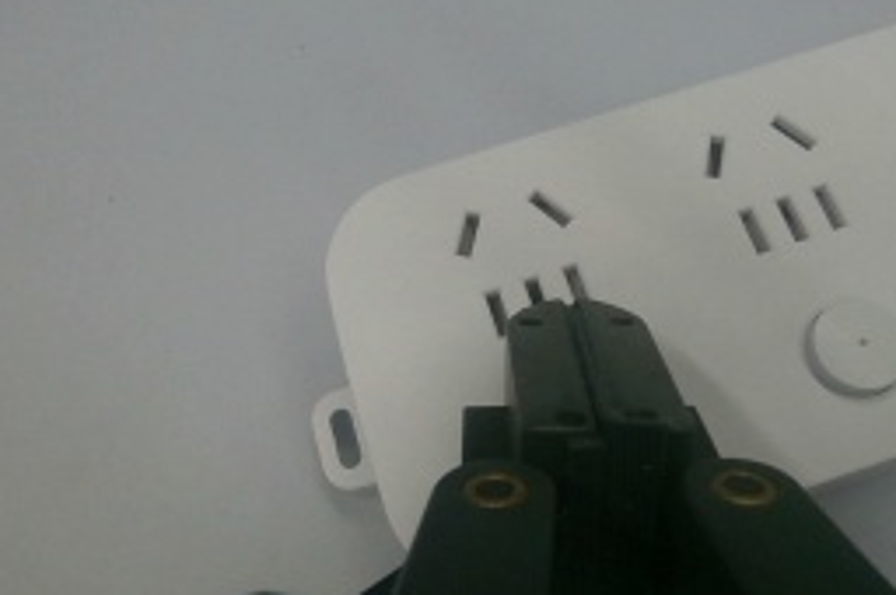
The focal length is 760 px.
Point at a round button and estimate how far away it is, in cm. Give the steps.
Position in the image: (859, 351)
Edge pixels: (820, 313), (890, 382)
Apparent size = sqrt((890 - 820)**2 + (382 - 313)**2) = 98 px
Real size ~ 1.3 cm
Distance from the camera = focal length * real size / apparent size = 760 * 1.3 / 98 = 10.1 cm
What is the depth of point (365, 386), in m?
0.11
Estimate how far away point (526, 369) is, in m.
0.08
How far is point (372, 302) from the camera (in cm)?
11.8
